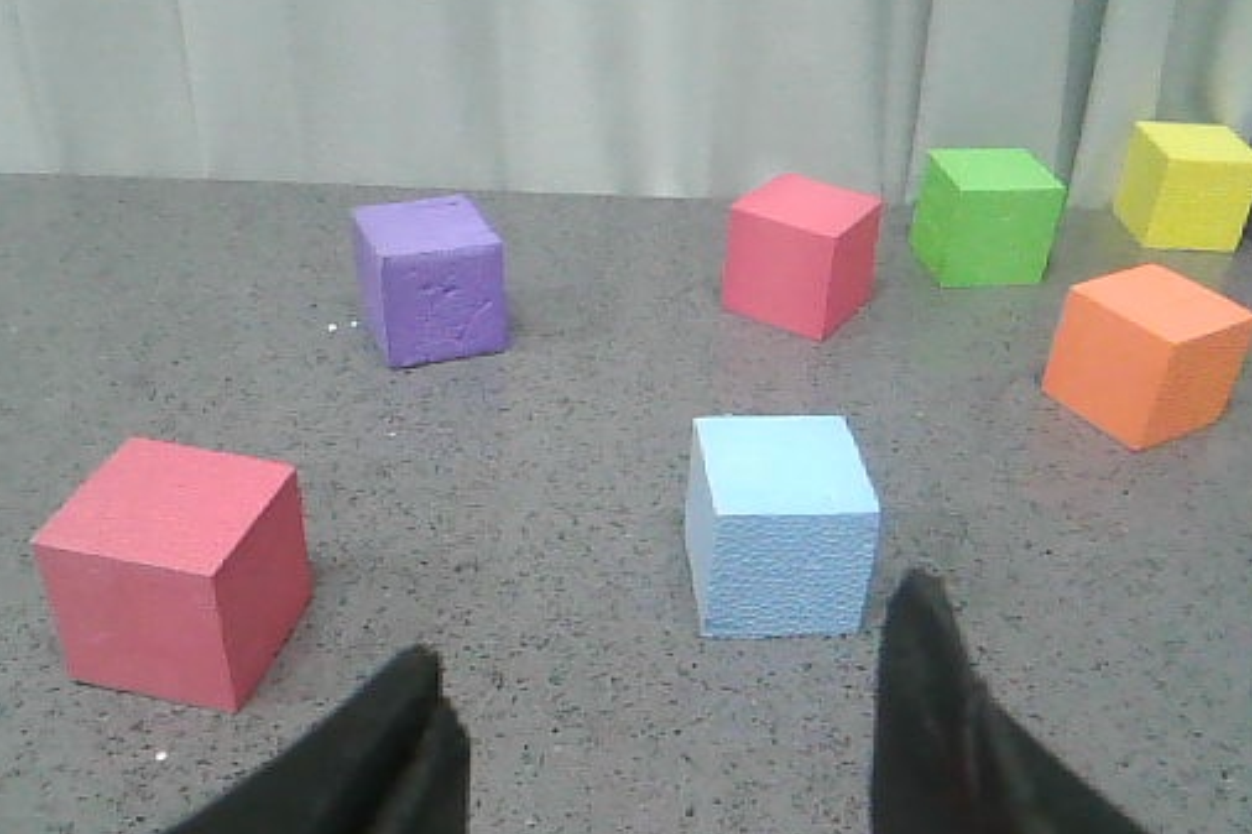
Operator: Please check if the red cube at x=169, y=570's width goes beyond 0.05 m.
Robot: yes
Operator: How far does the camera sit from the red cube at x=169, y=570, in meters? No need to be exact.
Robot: Somewhere near 0.37 m.
